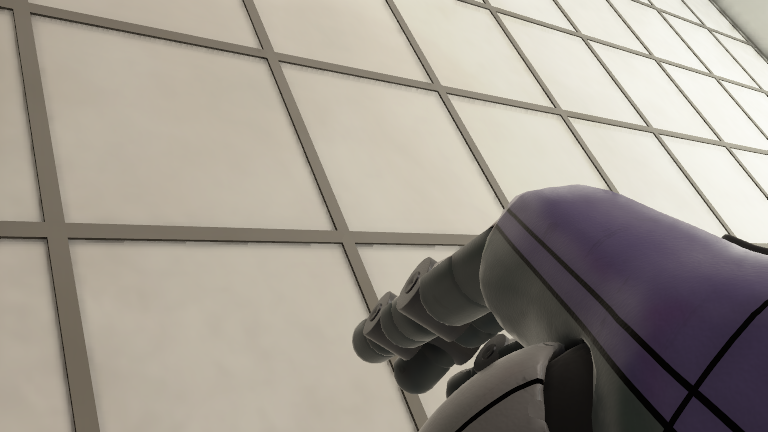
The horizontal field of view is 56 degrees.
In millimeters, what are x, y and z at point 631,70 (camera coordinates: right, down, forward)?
(580, -341, 1686)

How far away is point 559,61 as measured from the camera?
1.484m

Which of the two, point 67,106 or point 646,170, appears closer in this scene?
point 67,106

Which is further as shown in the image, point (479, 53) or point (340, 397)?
point (479, 53)

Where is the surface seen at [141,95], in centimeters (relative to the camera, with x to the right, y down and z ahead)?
(-26.2, -13.0, 77.8)

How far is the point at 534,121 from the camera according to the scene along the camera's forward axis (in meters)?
1.241

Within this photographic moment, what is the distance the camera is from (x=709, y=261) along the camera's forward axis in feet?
0.273

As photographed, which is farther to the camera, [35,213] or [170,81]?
[170,81]

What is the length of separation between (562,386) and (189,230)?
63.5 centimetres

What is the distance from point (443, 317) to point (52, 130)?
0.620m

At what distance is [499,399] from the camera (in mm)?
89

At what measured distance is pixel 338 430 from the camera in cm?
63.4

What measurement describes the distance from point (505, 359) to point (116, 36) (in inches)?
32.36

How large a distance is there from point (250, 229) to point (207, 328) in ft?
0.428

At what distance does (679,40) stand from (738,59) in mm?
362

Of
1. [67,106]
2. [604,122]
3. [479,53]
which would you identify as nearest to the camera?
[67,106]

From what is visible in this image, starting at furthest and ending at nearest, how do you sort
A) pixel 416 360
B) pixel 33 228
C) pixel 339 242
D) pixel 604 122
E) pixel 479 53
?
1. pixel 604 122
2. pixel 479 53
3. pixel 339 242
4. pixel 33 228
5. pixel 416 360

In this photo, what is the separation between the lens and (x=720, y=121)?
1.789m

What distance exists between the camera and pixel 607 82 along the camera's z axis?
5.089 feet

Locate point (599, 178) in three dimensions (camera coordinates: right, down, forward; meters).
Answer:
(0.368, -0.064, 1.229)

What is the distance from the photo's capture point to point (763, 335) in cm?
6.6

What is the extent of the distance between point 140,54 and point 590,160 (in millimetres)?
775

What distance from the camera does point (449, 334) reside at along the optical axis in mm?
178
